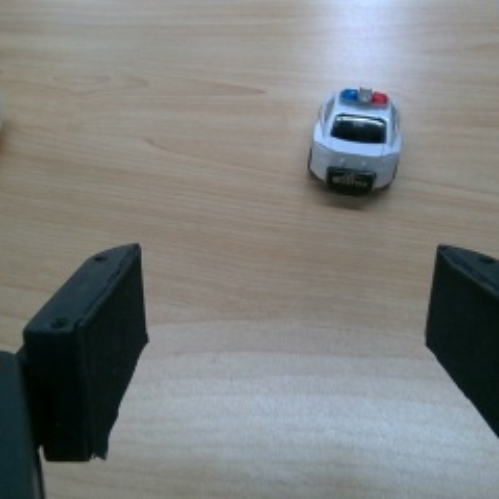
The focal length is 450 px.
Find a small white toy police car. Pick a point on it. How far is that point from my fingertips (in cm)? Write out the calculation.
Where the fingertips would meet: pixel (282, 275), depth ≈ 11.2 cm
Small white toy police car: pixel (356, 144), depth ≈ 19.8 cm
Forward = object depth − fingertip depth = 19.8 − 11.2 = 8.6 cm
Right of the fingertips ≈ 3.9 cm
Down from the fingertips ≈ -5.2 cm
Distance = √(forward² + right² + down²) = √(8.6² + 3.9² + (-5.2)²) = 10.8 cm
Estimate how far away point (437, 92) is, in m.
0.26
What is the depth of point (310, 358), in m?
0.17
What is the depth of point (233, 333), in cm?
17.9
